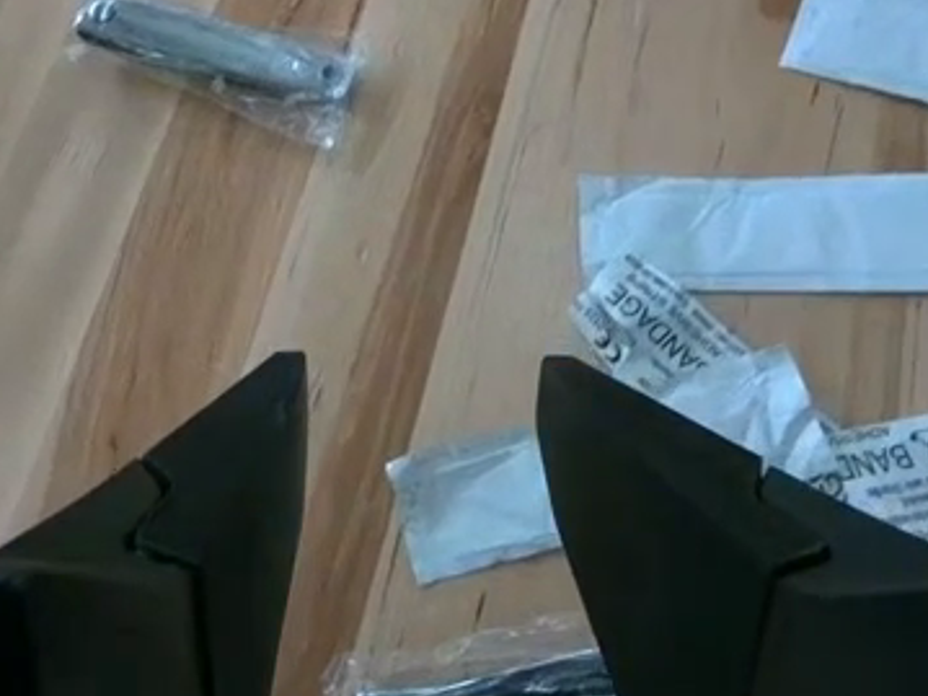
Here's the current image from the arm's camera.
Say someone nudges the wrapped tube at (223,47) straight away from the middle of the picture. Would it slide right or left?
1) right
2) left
2
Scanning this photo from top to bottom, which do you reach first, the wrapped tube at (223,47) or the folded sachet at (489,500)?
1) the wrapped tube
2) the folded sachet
1
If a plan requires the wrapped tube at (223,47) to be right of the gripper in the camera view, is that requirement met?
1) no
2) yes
1
